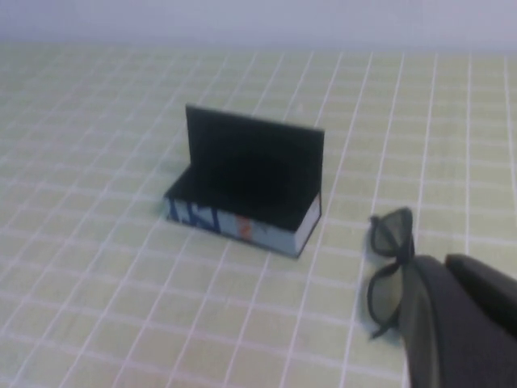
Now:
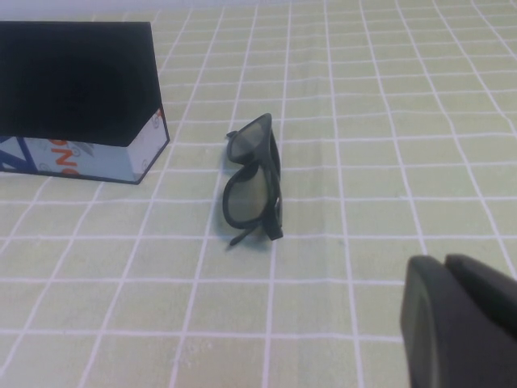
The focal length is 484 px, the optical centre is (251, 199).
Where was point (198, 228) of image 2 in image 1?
[345, 313]
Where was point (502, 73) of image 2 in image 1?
out of view
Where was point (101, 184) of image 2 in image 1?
[269, 254]
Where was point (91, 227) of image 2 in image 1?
[264, 297]
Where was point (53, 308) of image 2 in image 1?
[242, 367]
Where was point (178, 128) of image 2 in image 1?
[329, 202]
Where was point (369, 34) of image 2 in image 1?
[511, 106]
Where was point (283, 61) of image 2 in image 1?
[424, 134]
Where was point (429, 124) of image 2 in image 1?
out of view
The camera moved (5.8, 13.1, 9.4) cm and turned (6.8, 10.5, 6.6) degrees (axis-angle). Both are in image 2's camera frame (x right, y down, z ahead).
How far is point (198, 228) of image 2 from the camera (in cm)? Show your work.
Match in image 1: (345, 313)
Lens distortion: small
Without the rotation = (345, 313) rotated by (-6.8, -10.5, -6.6) degrees = (273, 366)
Parallax in y = 366 - 228 = 138 px
Pixels from centre = 366 - 199 = 167 px
Depth = (focal length × move down - pixels from centre × move ahead) / parallax = (484 × 13.1 - 167 × 9.4) / 138 = (6340.4 - 1569.8) / 138 = 4770.6 / 138 = 34.6 cm
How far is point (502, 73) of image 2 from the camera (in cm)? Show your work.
Match in image 1: out of view, so can't triangulate
Estimated depth ≈ 50.9 cm
